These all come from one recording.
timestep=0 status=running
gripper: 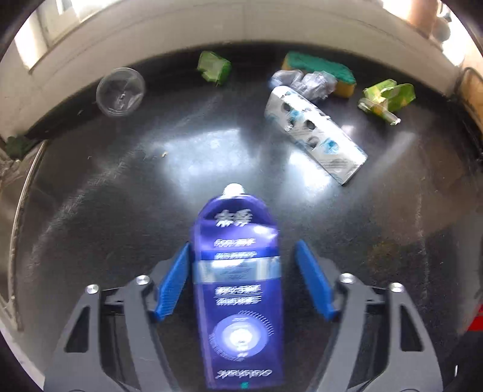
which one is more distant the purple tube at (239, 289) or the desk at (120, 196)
the desk
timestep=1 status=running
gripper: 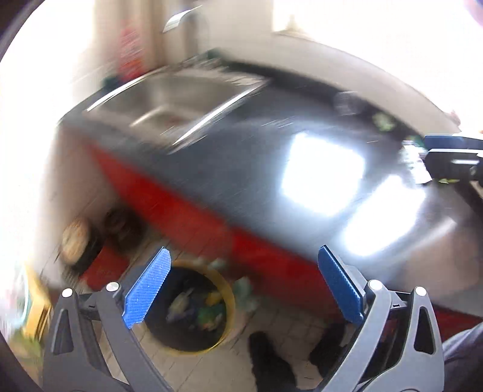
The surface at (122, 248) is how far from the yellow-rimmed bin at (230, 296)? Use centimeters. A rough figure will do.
around 79 centimeters
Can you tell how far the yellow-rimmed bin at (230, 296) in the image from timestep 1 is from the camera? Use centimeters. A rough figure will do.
around 40 centimeters
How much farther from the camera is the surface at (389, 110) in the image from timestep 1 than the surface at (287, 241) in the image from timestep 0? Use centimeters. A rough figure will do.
27 centimeters
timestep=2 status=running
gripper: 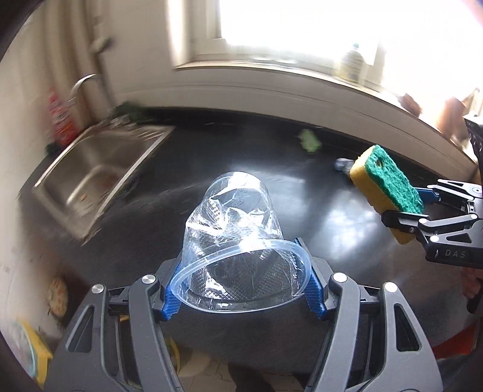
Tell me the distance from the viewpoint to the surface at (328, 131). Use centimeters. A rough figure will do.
around 43 centimeters
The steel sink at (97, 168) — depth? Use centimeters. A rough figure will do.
around 61 centimeters
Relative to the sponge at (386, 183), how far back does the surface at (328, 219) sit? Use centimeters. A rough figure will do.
around 17 centimeters
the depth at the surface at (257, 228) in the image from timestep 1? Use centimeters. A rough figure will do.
around 22 centimeters
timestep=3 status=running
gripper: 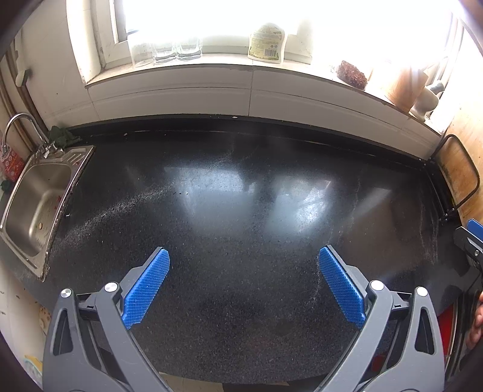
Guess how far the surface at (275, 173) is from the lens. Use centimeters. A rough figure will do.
around 38 centimeters
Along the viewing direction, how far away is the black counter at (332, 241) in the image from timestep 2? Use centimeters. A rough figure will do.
around 28 centimeters
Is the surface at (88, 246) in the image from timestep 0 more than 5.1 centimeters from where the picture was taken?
yes
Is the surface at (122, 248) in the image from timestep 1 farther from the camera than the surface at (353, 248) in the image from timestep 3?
yes
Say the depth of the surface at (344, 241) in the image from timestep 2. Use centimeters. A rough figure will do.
around 28 centimeters
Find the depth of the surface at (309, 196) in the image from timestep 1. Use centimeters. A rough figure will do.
around 25 centimeters
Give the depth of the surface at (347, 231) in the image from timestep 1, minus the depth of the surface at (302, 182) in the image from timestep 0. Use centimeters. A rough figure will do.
6 centimeters
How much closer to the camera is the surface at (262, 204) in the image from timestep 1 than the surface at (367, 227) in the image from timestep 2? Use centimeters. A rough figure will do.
6 centimeters
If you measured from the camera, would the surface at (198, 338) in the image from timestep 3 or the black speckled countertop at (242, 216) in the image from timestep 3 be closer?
the surface at (198, 338) in the image from timestep 3
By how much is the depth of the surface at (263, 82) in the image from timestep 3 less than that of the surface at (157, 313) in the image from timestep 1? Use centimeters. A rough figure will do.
11 centimeters
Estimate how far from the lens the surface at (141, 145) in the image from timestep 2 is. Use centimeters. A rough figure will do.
around 47 centimeters
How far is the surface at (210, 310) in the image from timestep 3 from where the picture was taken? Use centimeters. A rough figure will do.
around 23 centimeters
